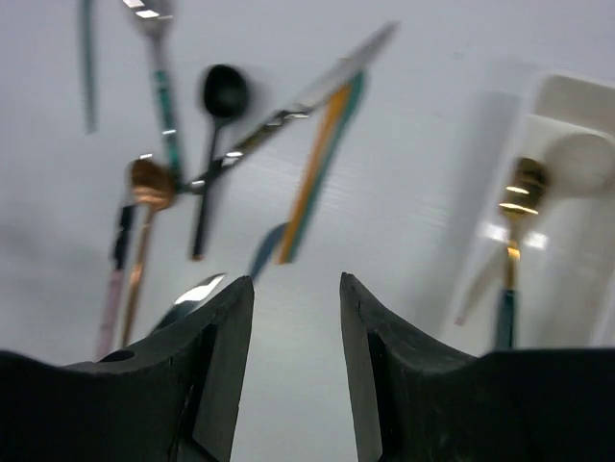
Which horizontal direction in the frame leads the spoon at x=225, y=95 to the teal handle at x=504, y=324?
Right

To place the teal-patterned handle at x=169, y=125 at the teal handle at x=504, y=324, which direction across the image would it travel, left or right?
Right

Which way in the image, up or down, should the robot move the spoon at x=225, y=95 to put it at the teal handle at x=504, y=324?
Down

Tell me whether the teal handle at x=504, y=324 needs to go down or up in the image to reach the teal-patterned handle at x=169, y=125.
Up

